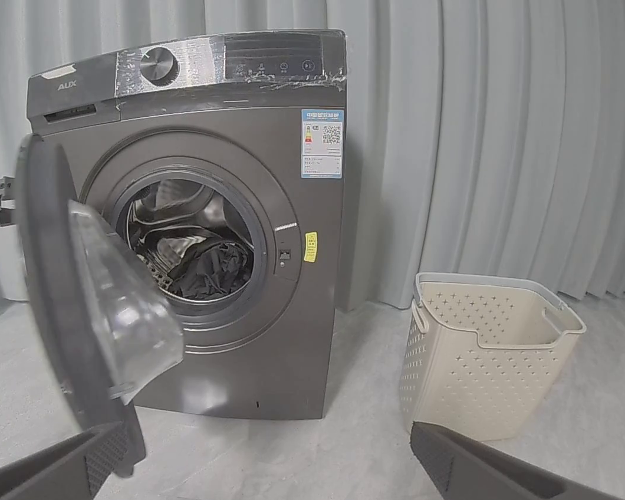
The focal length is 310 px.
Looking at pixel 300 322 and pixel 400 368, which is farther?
pixel 400 368

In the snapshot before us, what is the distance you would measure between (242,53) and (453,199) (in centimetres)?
98.1

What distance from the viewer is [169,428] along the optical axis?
2.159 ft

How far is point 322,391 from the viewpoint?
68.2cm

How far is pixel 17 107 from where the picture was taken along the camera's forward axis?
0.817 m

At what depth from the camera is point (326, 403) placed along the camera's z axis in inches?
31.59

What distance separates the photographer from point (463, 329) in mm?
561

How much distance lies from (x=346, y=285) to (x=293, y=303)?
0.647 meters

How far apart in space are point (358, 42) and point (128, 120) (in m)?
0.803

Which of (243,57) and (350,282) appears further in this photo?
(350,282)

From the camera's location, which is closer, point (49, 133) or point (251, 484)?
point (49, 133)

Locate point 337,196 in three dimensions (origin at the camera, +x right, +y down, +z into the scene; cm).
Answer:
(4.3, -9.1, 52.5)

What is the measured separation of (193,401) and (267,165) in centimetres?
59.4

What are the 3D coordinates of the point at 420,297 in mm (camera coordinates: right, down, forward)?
(242, 103, 675)

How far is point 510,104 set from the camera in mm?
1026

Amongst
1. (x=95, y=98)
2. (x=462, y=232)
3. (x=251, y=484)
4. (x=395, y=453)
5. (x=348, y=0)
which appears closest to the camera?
(x=95, y=98)

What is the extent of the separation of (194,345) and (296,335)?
8.89 inches

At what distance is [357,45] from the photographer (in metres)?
0.915

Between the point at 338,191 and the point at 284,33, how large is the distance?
0.271 meters

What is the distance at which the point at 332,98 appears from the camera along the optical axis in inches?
18.40

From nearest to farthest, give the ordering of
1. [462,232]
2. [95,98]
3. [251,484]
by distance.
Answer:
1. [95,98]
2. [251,484]
3. [462,232]

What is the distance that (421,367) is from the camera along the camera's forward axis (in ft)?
2.145

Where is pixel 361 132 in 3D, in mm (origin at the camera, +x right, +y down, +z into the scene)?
(171, -393, 1011)
